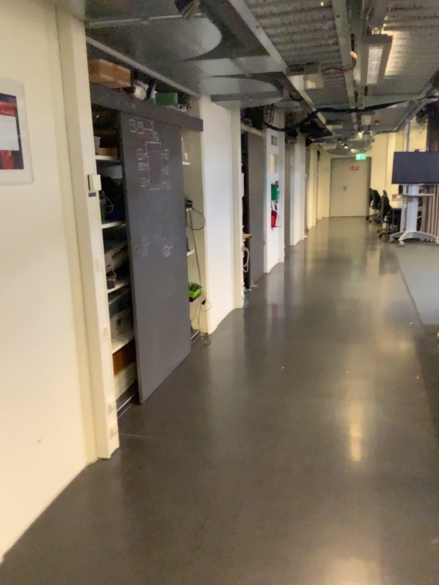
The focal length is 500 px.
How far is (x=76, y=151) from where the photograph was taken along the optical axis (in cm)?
243

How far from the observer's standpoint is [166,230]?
378cm

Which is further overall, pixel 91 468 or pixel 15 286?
pixel 91 468

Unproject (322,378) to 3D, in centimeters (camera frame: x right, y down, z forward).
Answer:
(77, 65, 374)

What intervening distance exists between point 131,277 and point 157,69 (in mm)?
1316

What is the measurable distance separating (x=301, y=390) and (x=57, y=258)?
1.98 metres

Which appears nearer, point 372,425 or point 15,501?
point 15,501

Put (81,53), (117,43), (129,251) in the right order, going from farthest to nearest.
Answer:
1. (129,251)
2. (117,43)
3. (81,53)

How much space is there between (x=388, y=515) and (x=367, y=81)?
2661 millimetres

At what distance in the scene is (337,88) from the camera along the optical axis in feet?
11.8

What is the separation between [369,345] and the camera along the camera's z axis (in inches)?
173

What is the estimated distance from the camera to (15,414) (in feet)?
6.97

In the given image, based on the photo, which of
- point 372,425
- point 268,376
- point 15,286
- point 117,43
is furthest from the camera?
point 268,376

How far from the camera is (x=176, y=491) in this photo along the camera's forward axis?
96.2 inches

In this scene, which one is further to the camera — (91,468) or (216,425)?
(216,425)

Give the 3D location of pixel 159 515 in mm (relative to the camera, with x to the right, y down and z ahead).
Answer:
(-272, 1014, 2273)

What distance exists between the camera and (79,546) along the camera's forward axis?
2.10 meters

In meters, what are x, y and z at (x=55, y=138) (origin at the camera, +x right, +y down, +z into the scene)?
(-0.76, -0.72, 2.34)

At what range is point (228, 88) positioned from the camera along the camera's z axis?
12.6ft

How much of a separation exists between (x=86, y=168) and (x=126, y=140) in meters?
0.64

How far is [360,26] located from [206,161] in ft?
8.04

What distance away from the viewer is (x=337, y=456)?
2.70 metres

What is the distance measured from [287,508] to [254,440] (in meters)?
0.64
